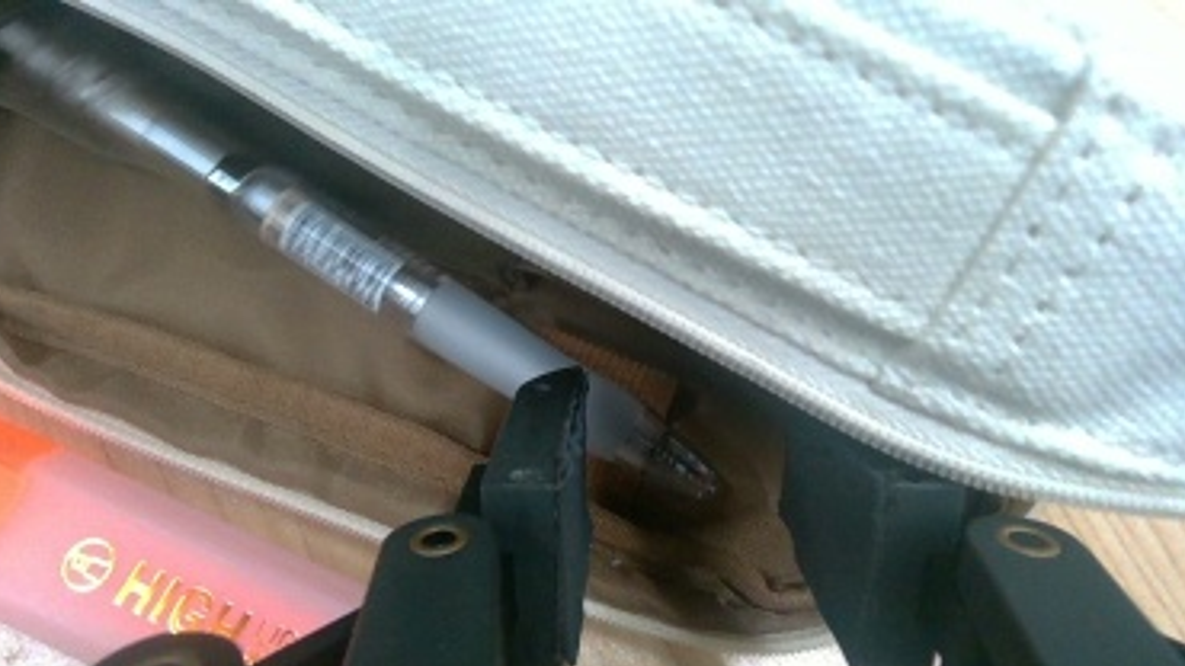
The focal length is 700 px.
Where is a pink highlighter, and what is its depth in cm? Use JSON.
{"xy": [100, 568], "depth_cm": 10.1}
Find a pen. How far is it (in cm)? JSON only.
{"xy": [116, 100], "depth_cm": 11.3}
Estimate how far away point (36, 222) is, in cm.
12.3
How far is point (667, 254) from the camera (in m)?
0.065
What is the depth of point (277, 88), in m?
0.069
